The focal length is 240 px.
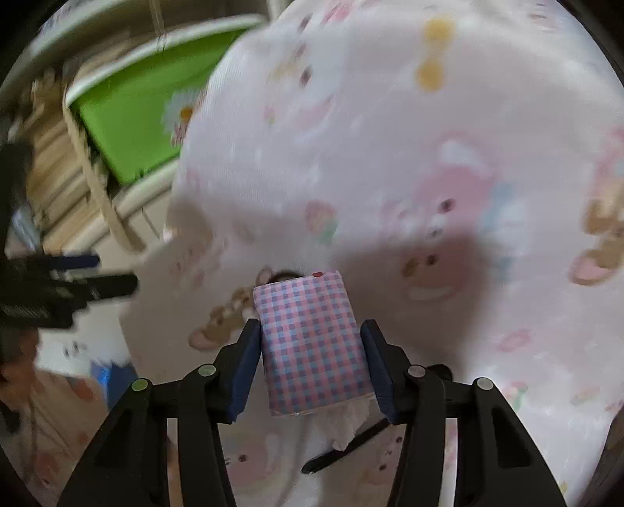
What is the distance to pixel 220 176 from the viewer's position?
0.545 ft

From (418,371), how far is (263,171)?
0.15 m

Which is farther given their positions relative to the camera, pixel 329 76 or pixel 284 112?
pixel 284 112

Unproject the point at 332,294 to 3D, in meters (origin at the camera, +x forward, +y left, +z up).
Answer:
(0.134, -0.012, -0.018)

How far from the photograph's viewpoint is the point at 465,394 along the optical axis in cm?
6.5

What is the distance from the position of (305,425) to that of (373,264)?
0.12 metres

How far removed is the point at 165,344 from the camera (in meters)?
0.18

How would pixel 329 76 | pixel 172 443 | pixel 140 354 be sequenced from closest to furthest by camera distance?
pixel 329 76 < pixel 172 443 < pixel 140 354

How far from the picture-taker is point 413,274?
0.419 feet

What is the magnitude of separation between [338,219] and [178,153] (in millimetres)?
463

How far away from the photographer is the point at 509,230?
78mm

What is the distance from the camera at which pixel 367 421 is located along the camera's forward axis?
0.415ft

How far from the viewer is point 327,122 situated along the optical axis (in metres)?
0.11

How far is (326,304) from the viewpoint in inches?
5.11

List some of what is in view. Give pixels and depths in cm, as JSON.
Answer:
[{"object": "black strip", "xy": [343, 449], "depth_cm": 11.1}, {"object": "pink-and-blue checked tissue pack", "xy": [312, 343], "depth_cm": 11.4}]

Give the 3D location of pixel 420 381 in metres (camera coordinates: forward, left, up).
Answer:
(0.070, -0.038, -0.041)

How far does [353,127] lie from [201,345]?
0.625ft
